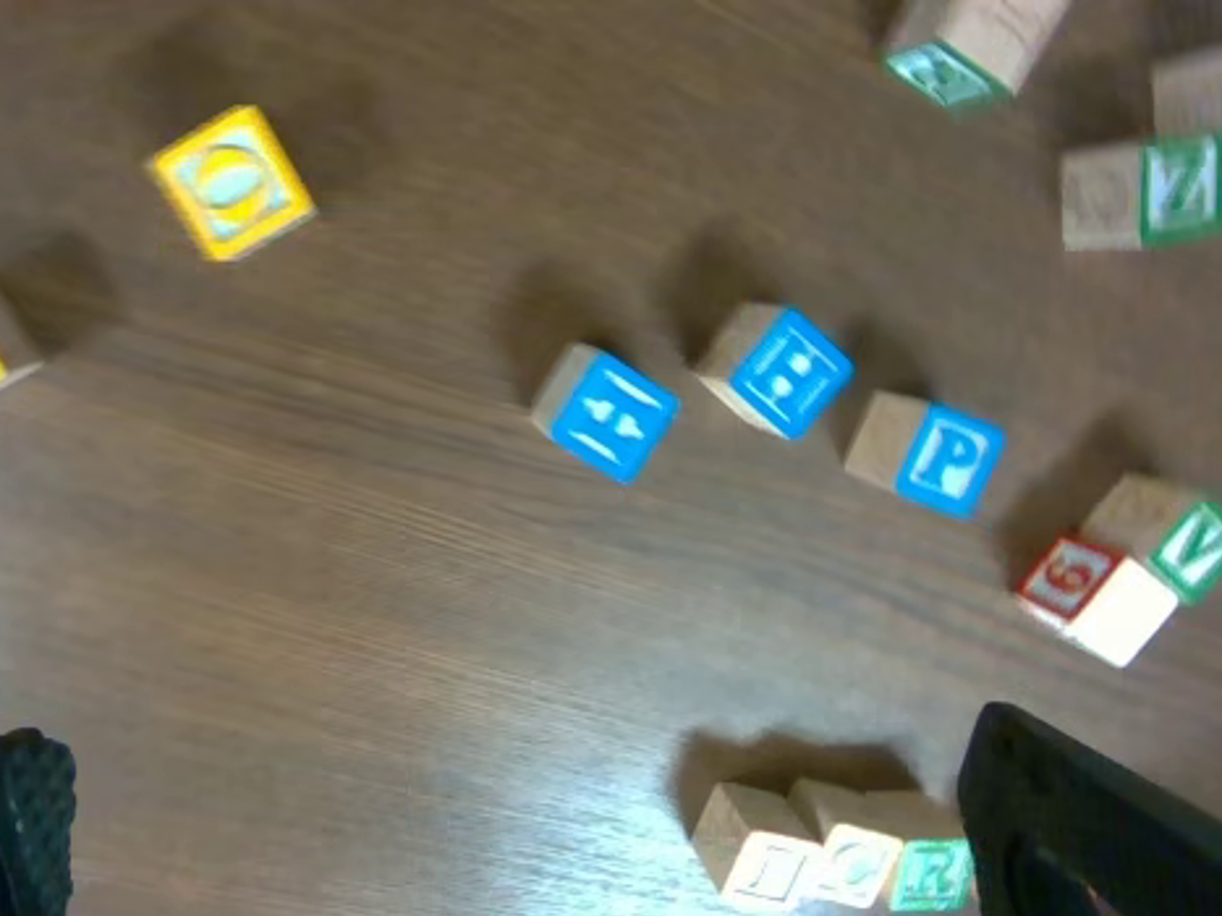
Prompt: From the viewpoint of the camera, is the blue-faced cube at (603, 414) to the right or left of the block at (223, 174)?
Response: Right

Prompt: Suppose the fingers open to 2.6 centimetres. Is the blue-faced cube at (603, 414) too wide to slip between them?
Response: Yep

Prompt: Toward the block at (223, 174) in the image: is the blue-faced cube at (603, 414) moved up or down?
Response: Up

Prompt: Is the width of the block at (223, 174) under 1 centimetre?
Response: Nope

